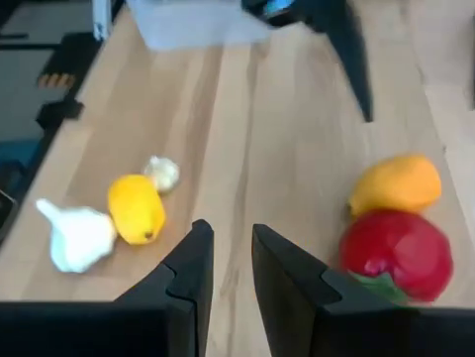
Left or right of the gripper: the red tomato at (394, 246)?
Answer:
right
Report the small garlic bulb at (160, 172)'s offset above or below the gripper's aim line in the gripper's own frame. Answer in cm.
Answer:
down by 4.5
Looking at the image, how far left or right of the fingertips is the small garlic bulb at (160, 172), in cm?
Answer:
left by 5.4
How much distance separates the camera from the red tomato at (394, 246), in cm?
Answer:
20.6
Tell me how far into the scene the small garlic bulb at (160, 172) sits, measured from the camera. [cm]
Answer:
30.9
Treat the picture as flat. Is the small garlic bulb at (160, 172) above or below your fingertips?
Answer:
above
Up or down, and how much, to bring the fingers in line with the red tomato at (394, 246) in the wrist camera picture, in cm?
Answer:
down by 5.6
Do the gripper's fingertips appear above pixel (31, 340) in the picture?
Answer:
yes
